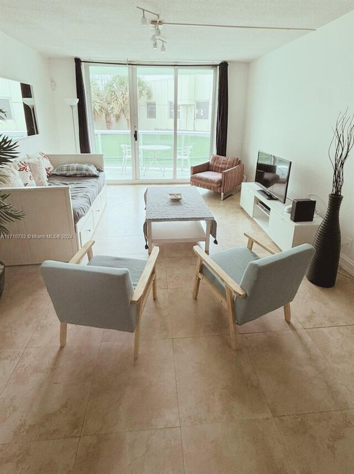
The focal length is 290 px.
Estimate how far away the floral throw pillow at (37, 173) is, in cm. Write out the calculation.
Edge pixels: (33, 158), (44, 186)
Actual size ≈ 39.6 cm
Apparent size = √((44 − 33)² + (186 − 158)²) = 30 px
Depth = focal length × actual size / apparent size = 290 × 39.6 / 30 = 382.8 cm
